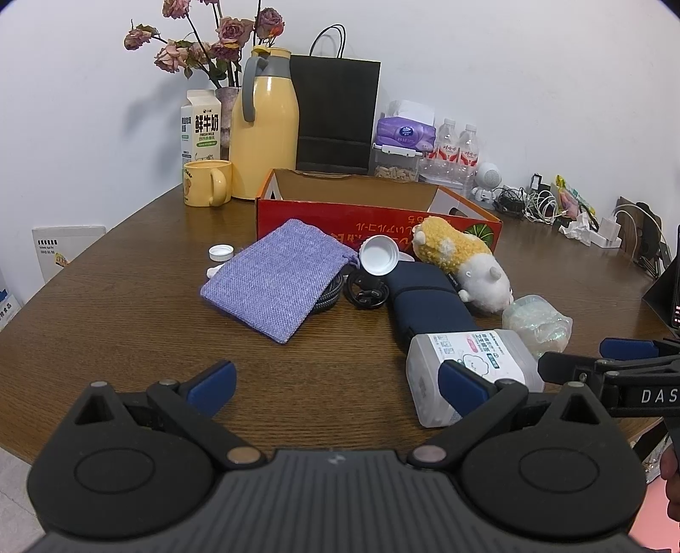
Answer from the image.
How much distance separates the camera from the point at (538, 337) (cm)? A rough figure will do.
21 cm

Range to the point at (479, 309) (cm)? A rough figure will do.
32 cm

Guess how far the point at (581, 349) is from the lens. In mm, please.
272 mm

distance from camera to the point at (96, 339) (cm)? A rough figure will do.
21 cm

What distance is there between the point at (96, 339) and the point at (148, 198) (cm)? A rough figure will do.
76 cm

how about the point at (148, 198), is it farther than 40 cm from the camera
yes

